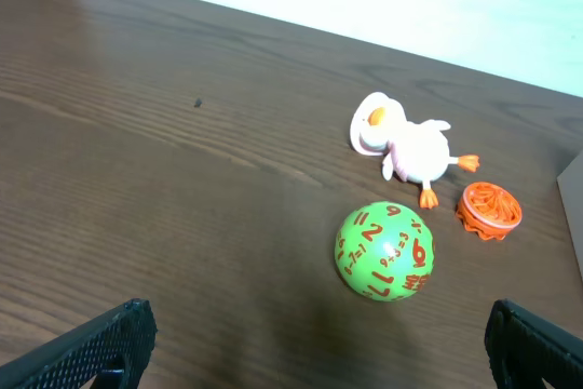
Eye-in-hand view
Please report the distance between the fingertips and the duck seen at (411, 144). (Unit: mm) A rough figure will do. 257
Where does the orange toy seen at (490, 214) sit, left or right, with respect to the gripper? right
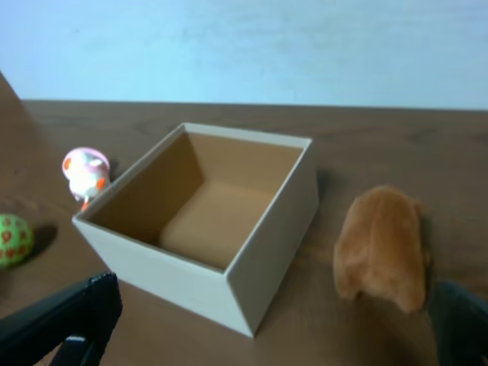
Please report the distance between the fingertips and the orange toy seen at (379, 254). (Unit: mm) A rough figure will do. 202
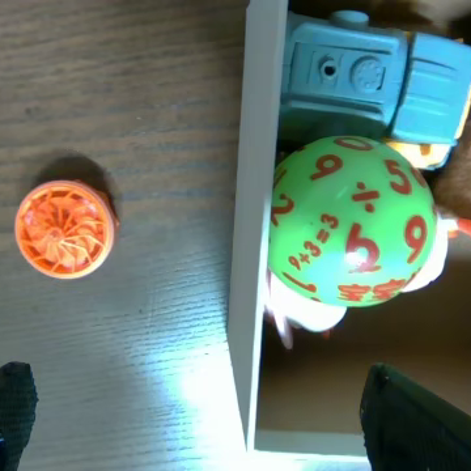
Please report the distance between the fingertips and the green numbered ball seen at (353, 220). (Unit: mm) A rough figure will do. 84
